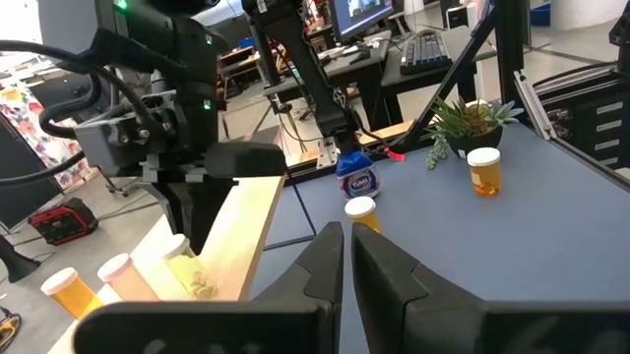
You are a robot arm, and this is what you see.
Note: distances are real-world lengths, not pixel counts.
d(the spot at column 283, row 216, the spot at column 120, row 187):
3.908 metres.
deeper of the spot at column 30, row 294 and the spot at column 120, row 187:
The spot at column 120, row 187.
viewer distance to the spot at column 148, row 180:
0.285 metres.
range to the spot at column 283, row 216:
0.650 metres.
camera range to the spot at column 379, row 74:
1.082 metres.
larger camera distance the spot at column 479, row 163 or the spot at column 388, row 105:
The spot at column 388, row 105.
